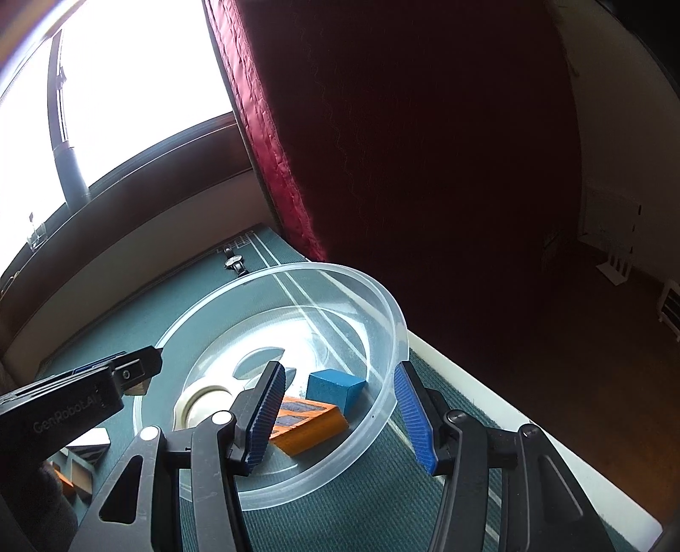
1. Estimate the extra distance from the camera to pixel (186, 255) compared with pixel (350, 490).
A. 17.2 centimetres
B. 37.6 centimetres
B. 37.6 centimetres
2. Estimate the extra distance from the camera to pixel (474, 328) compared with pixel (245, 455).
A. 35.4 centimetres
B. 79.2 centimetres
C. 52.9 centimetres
C. 52.9 centimetres
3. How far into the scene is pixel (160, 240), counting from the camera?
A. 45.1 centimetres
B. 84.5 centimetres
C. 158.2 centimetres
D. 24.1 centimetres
A. 45.1 centimetres
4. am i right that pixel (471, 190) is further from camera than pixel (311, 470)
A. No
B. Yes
B. Yes
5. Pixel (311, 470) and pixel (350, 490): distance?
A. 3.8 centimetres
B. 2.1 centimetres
A. 3.8 centimetres
